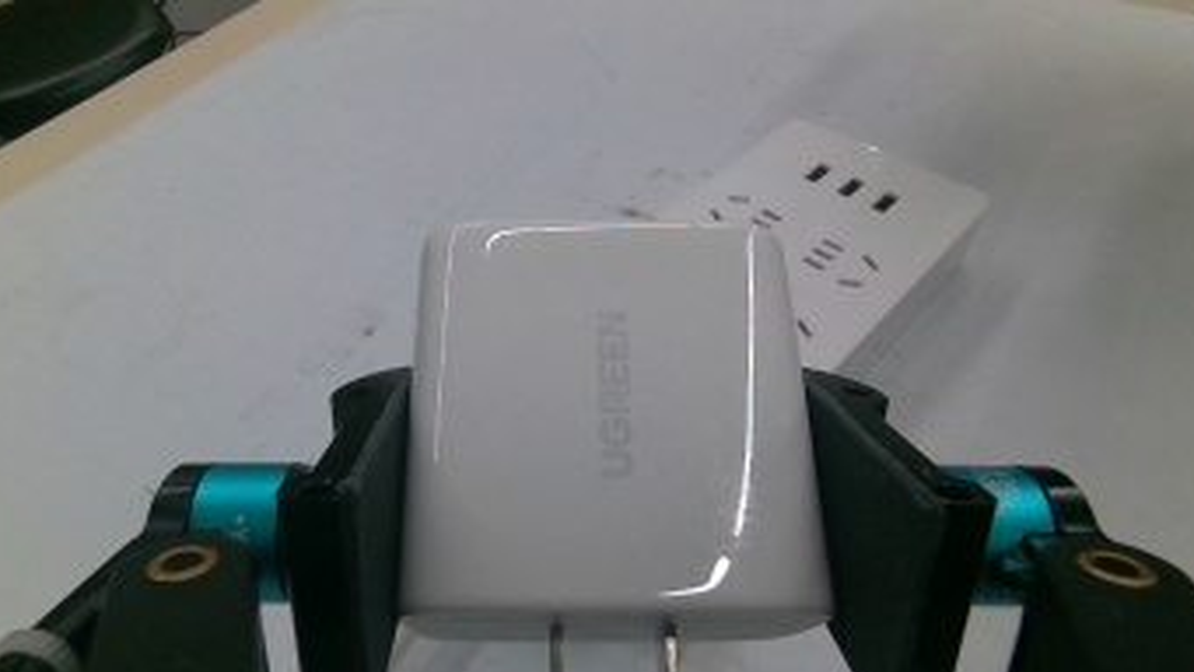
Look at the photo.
Suppose the planner flips the frame vertically. Which side, left or right, holds the power strip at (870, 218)?
Answer: Right
Reading the image from left to right, which do you come to first, the power strip or the glossy white UGREEN charger?
Answer: The glossy white UGREEN charger
Measuring distance in pixels from the image's bottom edge, which of the power strip or the glossy white UGREEN charger is closer?
Answer: The glossy white UGREEN charger
